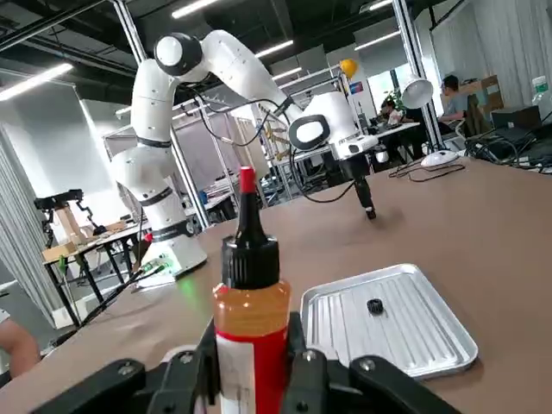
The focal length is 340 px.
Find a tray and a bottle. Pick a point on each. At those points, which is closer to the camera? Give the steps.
Tray: pixel (417, 334), depth ≈ 39.8 cm
Bottle: pixel (252, 297), depth ≈ 11.5 cm
Depths: 11.5 < 39.8
Answer: bottle
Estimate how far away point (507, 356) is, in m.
0.33
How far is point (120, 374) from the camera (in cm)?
10.1
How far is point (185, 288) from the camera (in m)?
0.87
